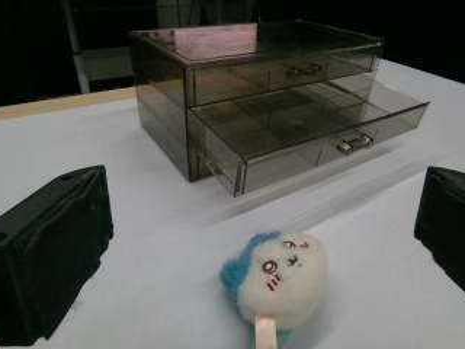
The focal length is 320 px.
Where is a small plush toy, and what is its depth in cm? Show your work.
Position in the image: (273, 279)
Opposite edges: (235, 305), (325, 265)
Span in pixels = √((325 − 235)² + (305 − 265)²) = 98 px
Physical span ≈ 5.5 cm
Distance from the camera = focal length × physical span ÷ span in pixels = 320 × 5.5 ÷ 98 = 18.0 cm
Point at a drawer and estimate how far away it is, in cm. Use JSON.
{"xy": [269, 134], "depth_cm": 29.5}
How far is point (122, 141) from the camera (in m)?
0.335
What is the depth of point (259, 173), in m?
0.219
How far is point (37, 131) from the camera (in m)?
0.344
